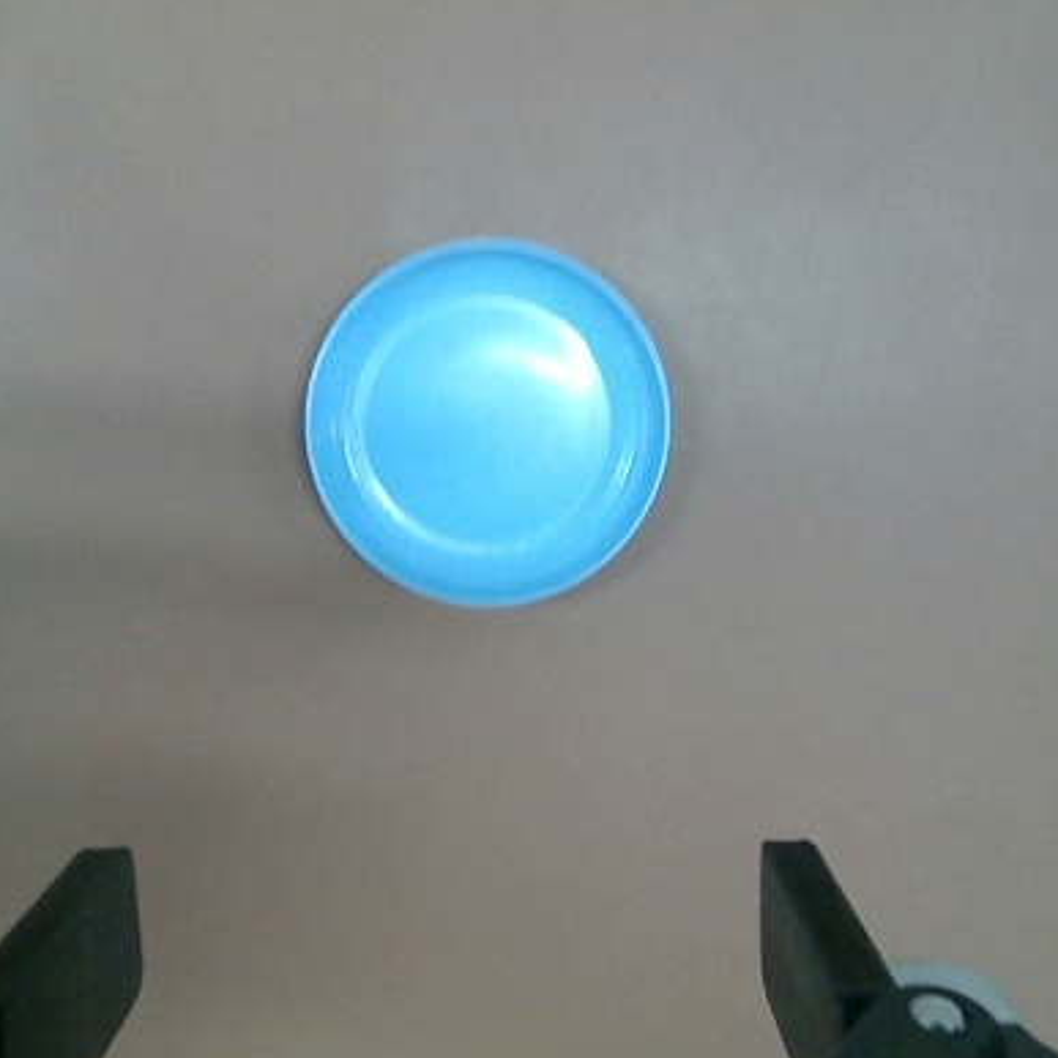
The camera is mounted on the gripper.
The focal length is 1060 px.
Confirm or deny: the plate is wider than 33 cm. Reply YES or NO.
NO

